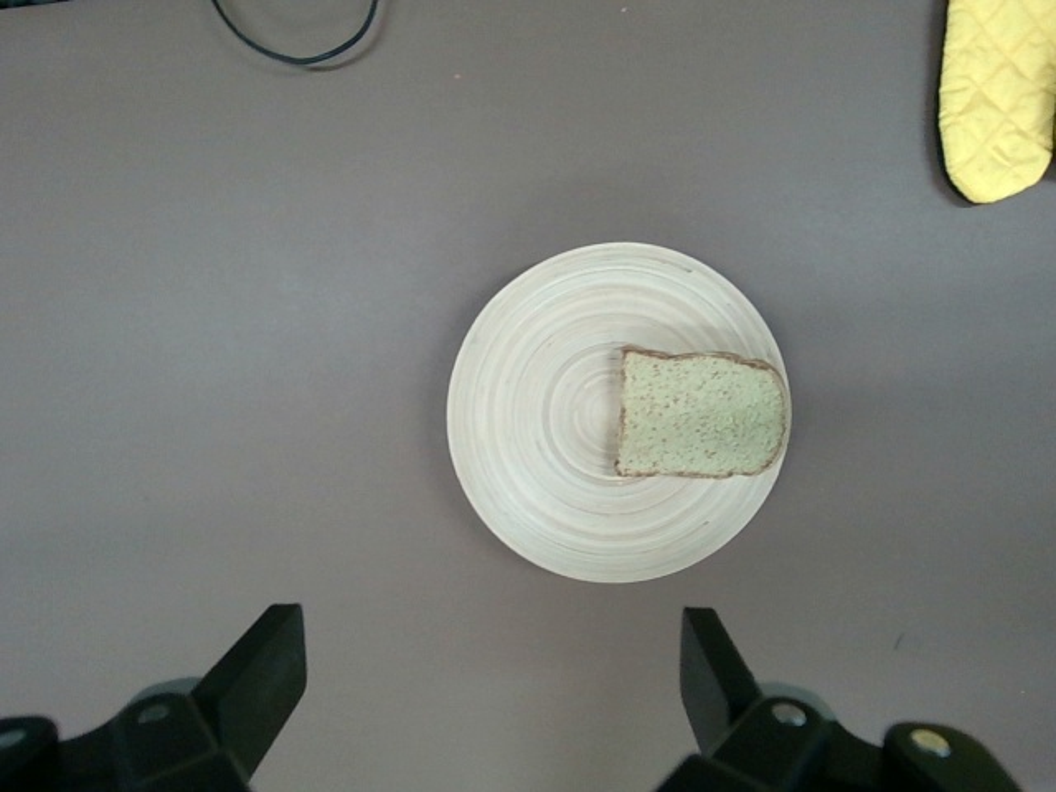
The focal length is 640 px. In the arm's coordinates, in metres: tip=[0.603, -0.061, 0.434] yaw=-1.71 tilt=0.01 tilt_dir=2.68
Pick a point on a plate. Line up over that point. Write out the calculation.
Plate: pixel (545, 414)
Spot straight below the gripper: (524, 426)
Gap right in the picture ≈ 0.020 m
Gap up in the picture ≈ 0.010 m
Picture right, in the arm's axes = (cos(yaw), sin(yaw)) = (cos(-1.71), sin(-1.71)) = (-0.139, -0.990)
Picture up, in the arm's axes = (-sin(yaw), cos(yaw)) = (0.990, -0.139)
Move = gap right × picture right + gap up × picture up = 0.020 × (-0.139, -0.990) + 0.010 × (0.990, -0.139) = (0.007, -0.021) m
Goal = tip + move = (0.603, -0.061) + (0.007, -0.021) = (0.610, -0.082) m
Length of the move = √(0.007² + (-0.021)²) = 0.022 m
Lined up already (within 0.02 m)? 0.022 ≥ 0.02, so no
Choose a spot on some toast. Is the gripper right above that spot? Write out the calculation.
Toast: pixel (700, 414)
Spot straight below the gripper: (524, 426)
Gap right in the picture ≈ 0.156 m
Gap up in the picture ≈ 0.011 m
Picture right, in the arm's axes = (cos(yaw), sin(yaw)) = (cos(-1.71), sin(-1.71)) = (-0.139, -0.990)
Picture up, in the arm's axes = (-sin(yaw), cos(yaw)) = (0.990, -0.139)
Move = gap right × picture right + gap up × picture up = 0.156 × (-0.139, -0.990) + 0.011 × (0.990, -0.139) = (-0.011, -0.156) m
Goal = tip + move = (0.603, -0.061) + (-0.011, -0.156) = (0.592, -0.217) m
Length of the move = √((-0.011)² + (-0.156)²) = 0.156 m
Lined up (within 0.02 m)? 0.156 ≥ 0.02, so no
